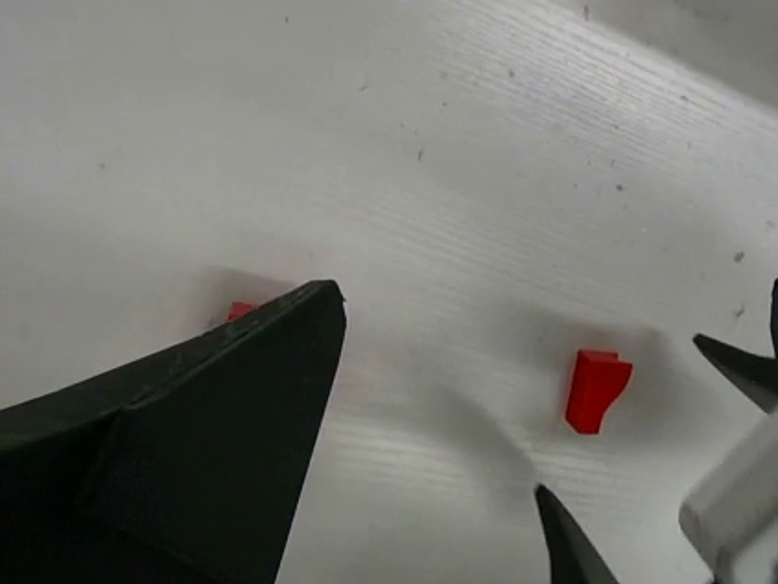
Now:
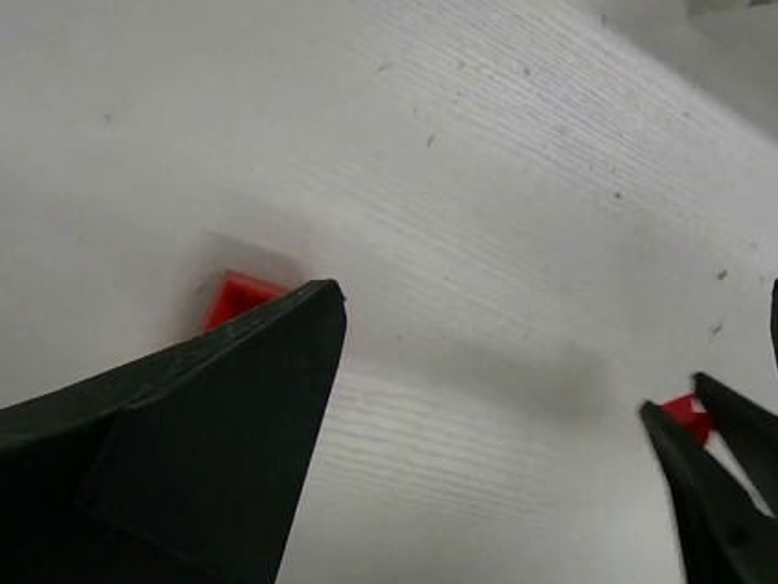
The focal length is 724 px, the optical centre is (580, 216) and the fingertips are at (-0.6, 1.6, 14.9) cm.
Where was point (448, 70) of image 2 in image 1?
[431, 82]
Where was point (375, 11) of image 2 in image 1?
[349, 32]
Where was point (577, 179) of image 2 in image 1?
[576, 176]
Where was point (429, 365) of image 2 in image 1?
[443, 375]
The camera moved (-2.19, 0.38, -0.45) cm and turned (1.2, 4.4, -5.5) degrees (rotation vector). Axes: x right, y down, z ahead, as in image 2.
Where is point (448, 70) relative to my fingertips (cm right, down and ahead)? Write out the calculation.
Match in image 1: (431, 82)
Lens distortion: small
Without the rotation = (431, 82) rotated by (-1.2, -4.4, 5.5) degrees = (386, 79)
Shift in x = 386 − 448 = -62 px
Pixels from centre = 386 − 580 = -194 px
Depth = (focal length × move right − pixels from centre × move ahead) ÷ shift = (724 × (-2.19) − (-194) × (-0.45)) ÷ (-62) = (-1585.56 − 87.3) ÷ (-62) = -1672.86 ÷ (-62) = 27.0 cm
Right of the camera = (x − centre x) × depth ÷ focal length = (448 − 580) × 27.0 ÷ 724 = -4.9 cm
Down from the camera = (y − centre y) × depth ÷ focal length = (70 − 216) × 27.0 ÷ 724 = -5.4 cm
From the fingertips = (right, down, depth) − fingertips = (-4.9, -5.4, 27.0) − (-0.6, 1.6, 14.9) = (-4.3, -7.0, 12.1) cm
Is that point where the fingertips would close? no
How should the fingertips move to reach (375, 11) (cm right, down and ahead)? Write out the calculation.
Match in image 1: (349, 32)
Lens distortion: small
Without the rotation = (349, 32) rotated by (-1.2, -4.4, 5.5) degrees = (306, 19)
Shift in x = 306 − 375 = -69 px
Pixels from centre = 306 − 580 = -274 px
Depth = (focal length × move right − pixels from centre × move ahead) ÷ shift = (724 × (-2.19) − (-274) × (-0.45)) ÷ (-69) = (-1585.56 − 123.3) ÷ (-69) = -1708.86 ÷ (-69) = 24.8 cm
Right of the camera = (x − centre x) × depth ÷ focal length = (375 − 580) × 24.8 ÷ 724 = -7.0 cm
Down from the camera = (y − centre y) × depth ÷ focal length = (11 − 216) × 24.8 ÷ 724 = -7.0 cm
From the fingertips = (right, down, depth) − fingertips = (-7.0, -7.0, 24.8) − (-0.6, 1.6, 14.9) = (-6.4, -8.6, 9.9) cm
Is that point where the fingertips would close? no
